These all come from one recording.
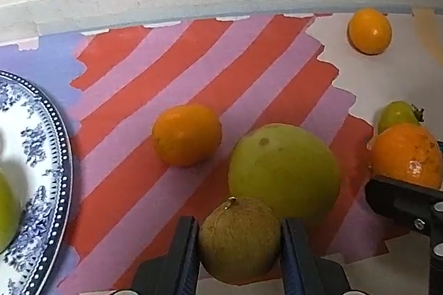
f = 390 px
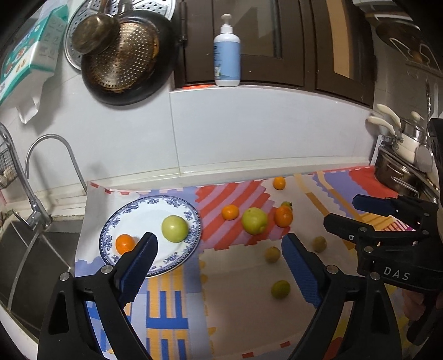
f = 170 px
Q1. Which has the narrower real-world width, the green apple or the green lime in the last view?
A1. The green lime.

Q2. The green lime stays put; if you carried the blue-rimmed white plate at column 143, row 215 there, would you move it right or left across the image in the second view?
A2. Right.

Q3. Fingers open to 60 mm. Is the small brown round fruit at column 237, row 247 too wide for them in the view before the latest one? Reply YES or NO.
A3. NO.

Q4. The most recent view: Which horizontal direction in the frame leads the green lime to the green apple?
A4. Left.

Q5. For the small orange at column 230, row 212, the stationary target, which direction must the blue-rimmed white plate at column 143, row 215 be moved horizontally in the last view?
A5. Right.

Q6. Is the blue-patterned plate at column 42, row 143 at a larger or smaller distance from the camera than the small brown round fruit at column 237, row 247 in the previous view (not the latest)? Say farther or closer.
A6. Farther.

